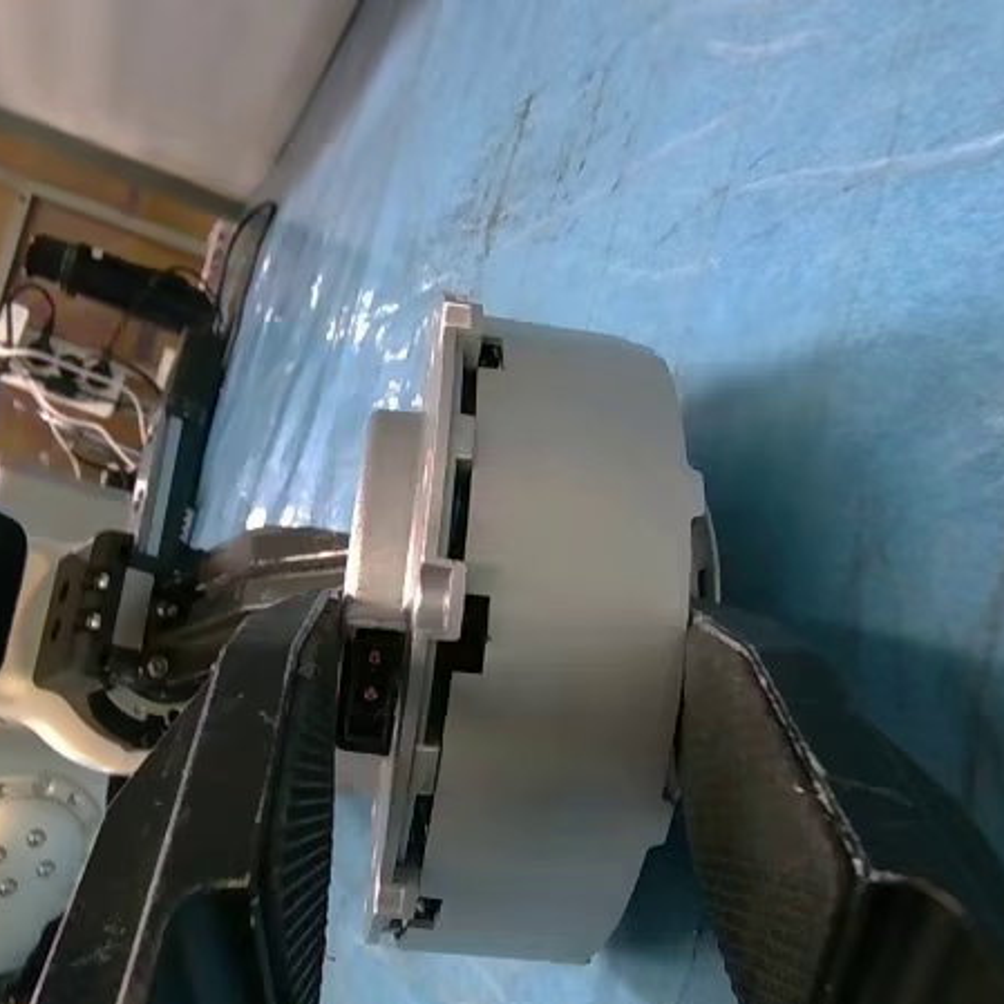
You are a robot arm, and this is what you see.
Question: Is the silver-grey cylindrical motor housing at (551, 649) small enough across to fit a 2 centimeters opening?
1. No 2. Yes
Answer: 1. No

